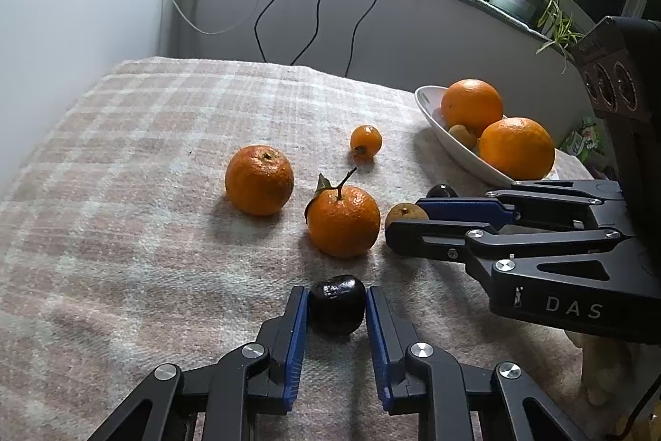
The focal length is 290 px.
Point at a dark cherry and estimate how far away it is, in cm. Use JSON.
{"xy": [337, 304], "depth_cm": 11.3}
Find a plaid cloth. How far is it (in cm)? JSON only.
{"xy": [105, 199], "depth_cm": 13.3}
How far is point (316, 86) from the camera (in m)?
0.29
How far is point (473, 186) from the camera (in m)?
0.24
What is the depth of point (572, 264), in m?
0.07
